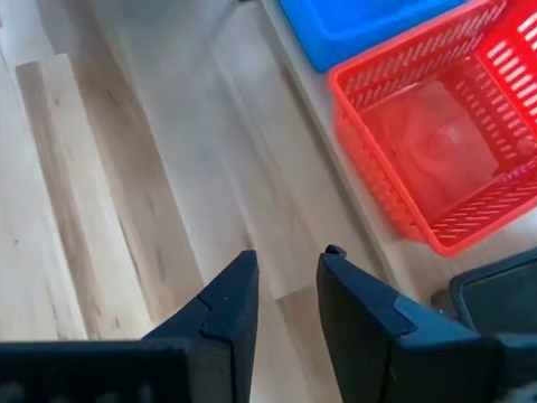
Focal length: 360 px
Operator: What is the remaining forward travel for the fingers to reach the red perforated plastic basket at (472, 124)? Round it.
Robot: Around 7 in forward.
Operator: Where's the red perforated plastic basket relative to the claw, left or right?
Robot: Going by the photo, right.
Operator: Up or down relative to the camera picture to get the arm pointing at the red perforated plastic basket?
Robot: Go up to aim at the red perforated plastic basket.
